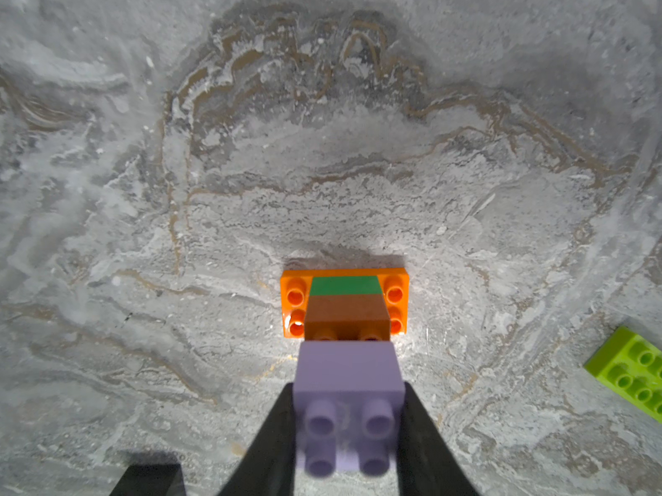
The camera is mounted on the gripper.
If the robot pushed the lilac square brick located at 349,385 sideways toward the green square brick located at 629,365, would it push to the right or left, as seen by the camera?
right
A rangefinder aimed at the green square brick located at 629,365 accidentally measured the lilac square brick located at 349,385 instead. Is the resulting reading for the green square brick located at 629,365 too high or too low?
too low
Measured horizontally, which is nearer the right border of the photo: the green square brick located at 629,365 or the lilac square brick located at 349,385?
the green square brick
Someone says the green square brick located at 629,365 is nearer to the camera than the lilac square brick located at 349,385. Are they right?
no
